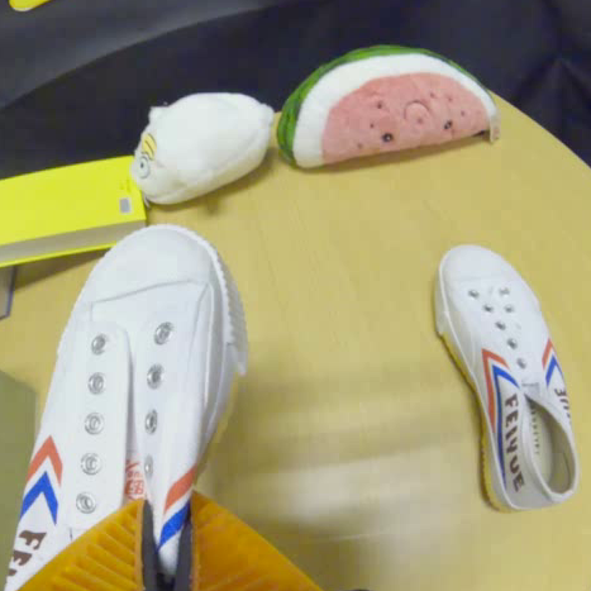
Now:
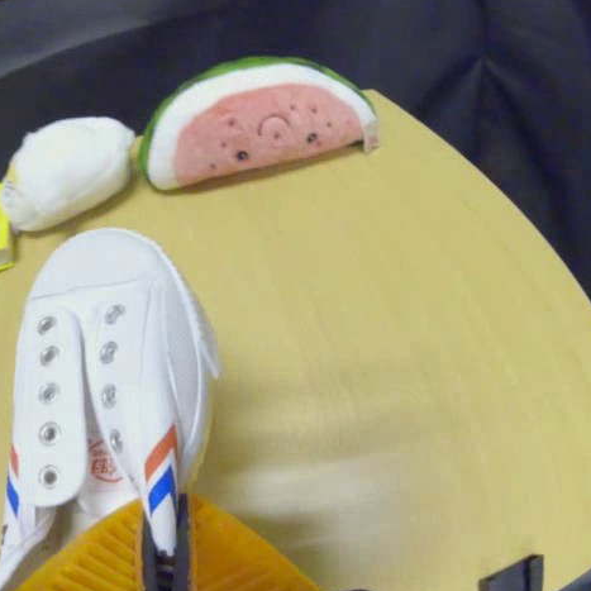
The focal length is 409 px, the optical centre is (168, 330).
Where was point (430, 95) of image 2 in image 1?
[521, 92]
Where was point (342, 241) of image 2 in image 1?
[485, 224]
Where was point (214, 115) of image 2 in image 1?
[363, 97]
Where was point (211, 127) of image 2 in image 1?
[361, 107]
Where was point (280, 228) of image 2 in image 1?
[428, 209]
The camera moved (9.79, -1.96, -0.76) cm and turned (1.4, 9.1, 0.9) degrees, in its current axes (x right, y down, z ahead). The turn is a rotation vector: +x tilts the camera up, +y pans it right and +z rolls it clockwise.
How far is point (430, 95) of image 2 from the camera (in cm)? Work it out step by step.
Same point in image 1: (521, 92)
Lens distortion: too large to triangulate
Estimated depth ≈ 55.9 cm
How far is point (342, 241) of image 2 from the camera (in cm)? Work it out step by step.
Same point in image 1: (485, 224)
Lens distortion: too large to triangulate
Estimated depth ≈ 36.1 cm
